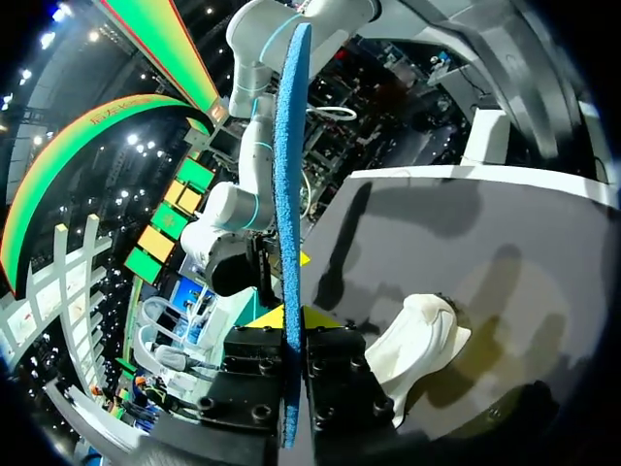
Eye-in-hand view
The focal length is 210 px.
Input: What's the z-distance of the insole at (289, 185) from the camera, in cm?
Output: I'd say 6.8cm.
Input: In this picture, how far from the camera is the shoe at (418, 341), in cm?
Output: Somewhere near 19.2cm.
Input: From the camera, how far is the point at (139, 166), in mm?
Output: I'd say 4191mm.
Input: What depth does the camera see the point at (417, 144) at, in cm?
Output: The depth is 187.6cm.
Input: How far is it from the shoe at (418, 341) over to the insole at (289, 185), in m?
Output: Roughly 0.238m.
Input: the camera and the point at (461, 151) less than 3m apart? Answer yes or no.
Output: Yes
